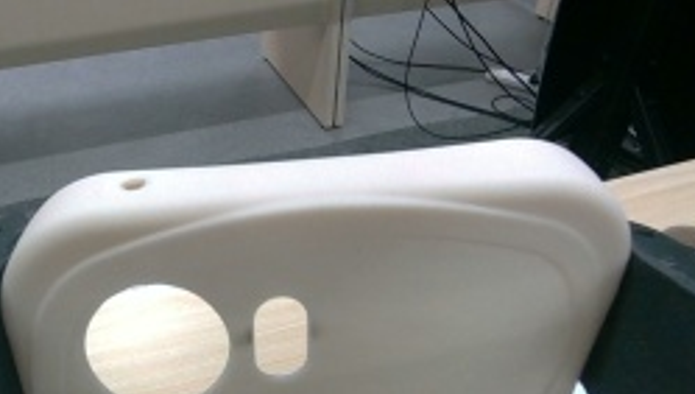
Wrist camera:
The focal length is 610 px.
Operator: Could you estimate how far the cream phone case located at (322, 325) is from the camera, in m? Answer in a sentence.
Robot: Looking through the camera, the cream phone case located at (322, 325) is about 0.08 metres away.
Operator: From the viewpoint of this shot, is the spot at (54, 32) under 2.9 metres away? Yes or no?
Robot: Yes.
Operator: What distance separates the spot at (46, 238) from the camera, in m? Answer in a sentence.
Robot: The camera sees the spot at (46, 238) at a depth of 0.07 metres.
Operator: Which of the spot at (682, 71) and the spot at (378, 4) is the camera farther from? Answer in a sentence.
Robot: Comparing the spot at (682, 71) with the spot at (378, 4), the object at greater depth is the spot at (378, 4).
